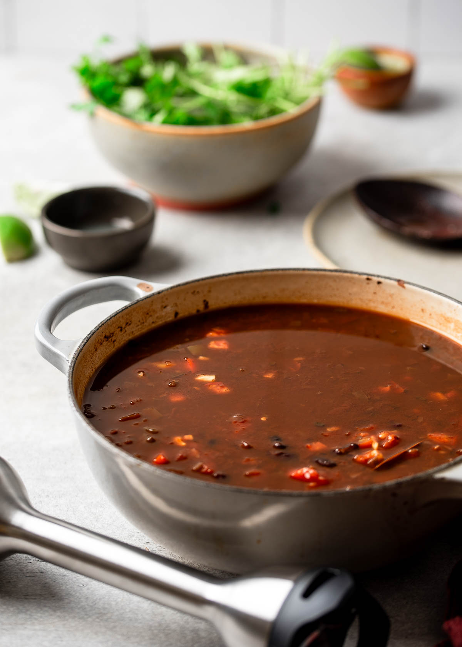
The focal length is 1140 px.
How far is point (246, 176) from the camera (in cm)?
99.3
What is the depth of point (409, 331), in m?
0.76
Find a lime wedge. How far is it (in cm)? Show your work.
Pixel: (360, 59)
Edge pixels: (340, 54), (381, 66)
Apparent size = sqrt((381 - 340)^2 + (66 - 54)^2) = 43 px
Actual size ≈ 4.6 cm
Depth = focal length * actual size / apparent size = 1140 * 4.6 / 43 = 122.0 cm
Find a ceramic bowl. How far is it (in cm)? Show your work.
Pixel: (206, 149)
Edge pixels: (105, 156), (309, 141)
Apparent size = sqrt((309 - 105)^2 + (156 - 141)^2) = 205 px
Actual size ≈ 17.7 cm
Depth = focal length * actual size / apparent size = 1140 * 17.7 / 205 = 98.4 cm
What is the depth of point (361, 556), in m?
0.63
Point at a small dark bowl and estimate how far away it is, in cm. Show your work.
Pixel: (98, 226)
Edge pixels: (44, 232), (153, 221)
Apparent size = sqrt((153 - 44)^2 + (232 - 221)^2) = 110 px
Actual size ≈ 9.2 cm
Depth = focal length * actual size / apparent size = 1140 * 9.2 / 110 = 95.3 cm
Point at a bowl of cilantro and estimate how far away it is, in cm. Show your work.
Pixel: (202, 119)
Edge pixels: (74, 105), (317, 121)
Apparent size = sqrt((317 - 74)^2 + (121 - 105)^2) = 244 px
Actual size ≈ 21.7 cm
Depth = focal length * actual size / apparent size = 1140 * 21.7 / 244 = 101.4 cm
